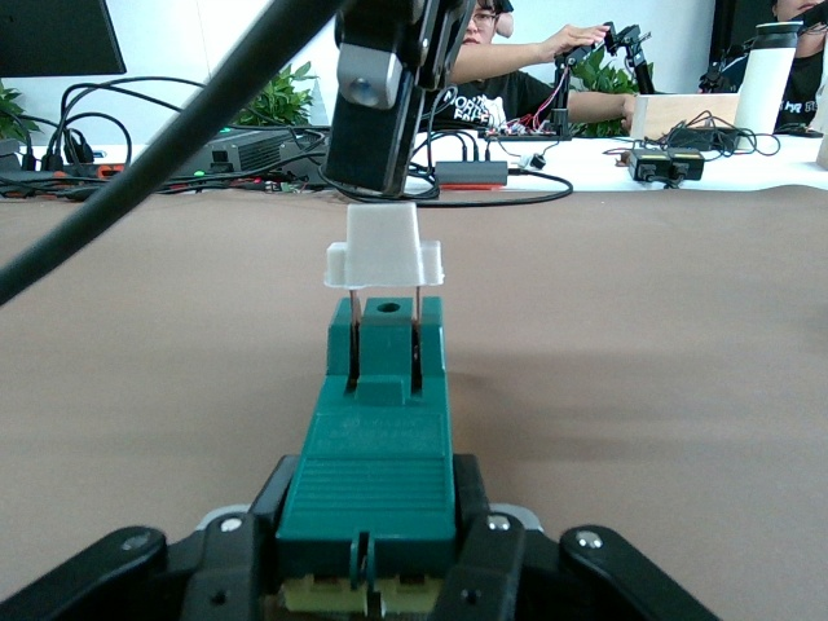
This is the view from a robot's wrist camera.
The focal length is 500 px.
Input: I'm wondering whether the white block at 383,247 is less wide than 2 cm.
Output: No
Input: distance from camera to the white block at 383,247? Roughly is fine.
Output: 6 in
